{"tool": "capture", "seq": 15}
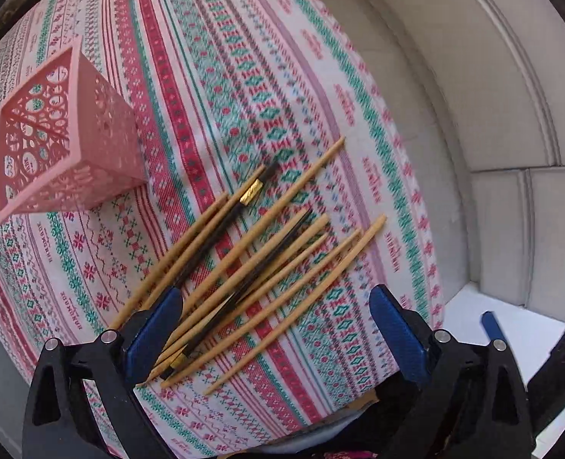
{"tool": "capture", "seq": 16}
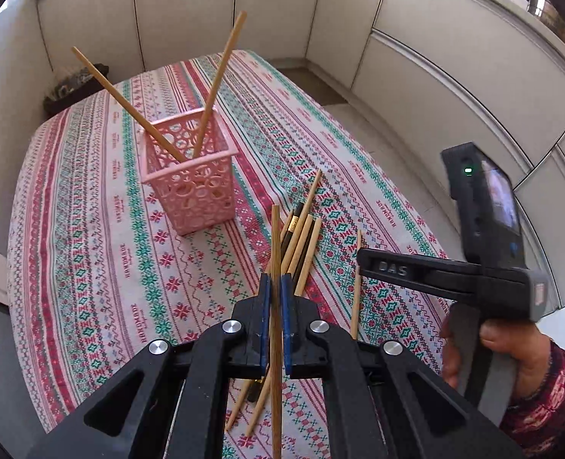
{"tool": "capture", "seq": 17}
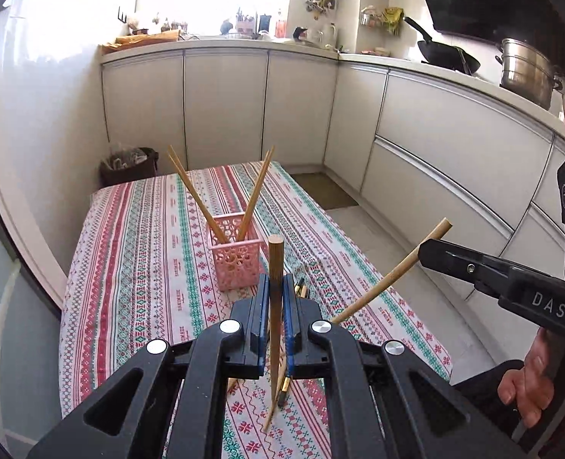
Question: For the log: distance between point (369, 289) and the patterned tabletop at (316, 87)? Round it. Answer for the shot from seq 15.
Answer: 18cm

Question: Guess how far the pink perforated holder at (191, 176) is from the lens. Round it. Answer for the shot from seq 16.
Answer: 19cm

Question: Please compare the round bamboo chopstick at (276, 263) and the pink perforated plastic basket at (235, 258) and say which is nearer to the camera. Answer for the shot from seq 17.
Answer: the round bamboo chopstick

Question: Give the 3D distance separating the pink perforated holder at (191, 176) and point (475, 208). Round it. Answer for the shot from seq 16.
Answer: 22cm

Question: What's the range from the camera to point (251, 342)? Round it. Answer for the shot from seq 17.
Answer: 8cm

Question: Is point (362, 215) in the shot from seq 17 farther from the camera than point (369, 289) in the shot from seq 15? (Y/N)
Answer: Y

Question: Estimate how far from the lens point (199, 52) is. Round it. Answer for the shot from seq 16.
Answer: 76cm

